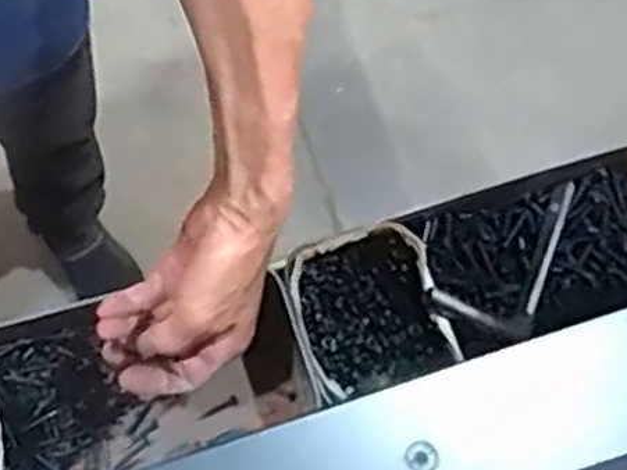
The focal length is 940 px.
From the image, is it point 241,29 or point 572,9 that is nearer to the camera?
point 241,29

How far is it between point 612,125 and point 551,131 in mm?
114

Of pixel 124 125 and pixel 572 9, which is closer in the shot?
pixel 124 125

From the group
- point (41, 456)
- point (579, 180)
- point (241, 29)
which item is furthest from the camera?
point (579, 180)

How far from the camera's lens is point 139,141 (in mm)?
1314

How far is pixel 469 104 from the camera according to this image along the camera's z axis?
1476 millimetres

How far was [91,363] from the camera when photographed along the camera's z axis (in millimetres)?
677

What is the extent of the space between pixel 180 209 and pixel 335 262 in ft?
2.131

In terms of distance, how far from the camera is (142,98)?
1.319 meters

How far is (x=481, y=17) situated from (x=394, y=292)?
36.69 inches

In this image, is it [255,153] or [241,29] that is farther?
[255,153]

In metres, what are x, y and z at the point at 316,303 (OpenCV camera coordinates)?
(0.001, 0.049, 0.675)

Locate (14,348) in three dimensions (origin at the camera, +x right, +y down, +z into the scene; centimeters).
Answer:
(-21.2, 8.1, 65.3)

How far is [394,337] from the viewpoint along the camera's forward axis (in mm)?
685

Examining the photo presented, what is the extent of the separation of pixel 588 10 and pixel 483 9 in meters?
0.201

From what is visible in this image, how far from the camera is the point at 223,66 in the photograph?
50.0cm

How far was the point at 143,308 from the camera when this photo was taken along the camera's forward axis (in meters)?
0.611

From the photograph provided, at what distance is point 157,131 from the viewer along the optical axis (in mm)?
1318

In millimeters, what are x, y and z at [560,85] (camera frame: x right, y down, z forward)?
(387, -238, 1557)

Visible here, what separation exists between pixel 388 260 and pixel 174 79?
71.4 cm

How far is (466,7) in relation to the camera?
151.2 centimetres

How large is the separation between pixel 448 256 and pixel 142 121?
71.6 cm

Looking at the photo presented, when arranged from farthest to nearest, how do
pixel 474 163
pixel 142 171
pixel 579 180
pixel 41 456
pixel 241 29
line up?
pixel 474 163 → pixel 142 171 → pixel 579 180 → pixel 41 456 → pixel 241 29
